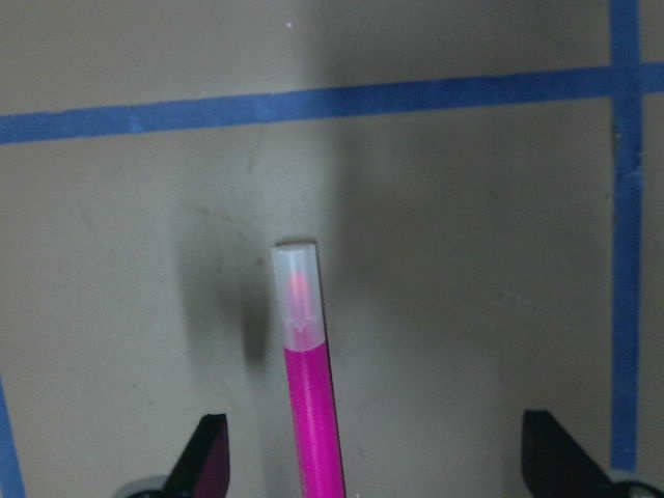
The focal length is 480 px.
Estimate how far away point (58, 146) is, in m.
0.16
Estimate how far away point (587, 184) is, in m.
0.15
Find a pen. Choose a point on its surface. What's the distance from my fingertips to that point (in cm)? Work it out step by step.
Where the fingertips would meet: pixel (372, 423), depth ≈ 16.0 cm
Pen: pixel (294, 259), depth ≈ 15.9 cm
Ahead = object depth − fingertip depth = 15.9 − 16.0 = -0.1 cm
Right of the fingertips ≈ -2.6 cm
Down from the fingertips ≈ -5.5 cm
Straight-line distance = √(ahead² + right² + down²) = √((-0.1)² + (-2.6)² + (-5.5)²) = 6.1 cm
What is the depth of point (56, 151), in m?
0.16
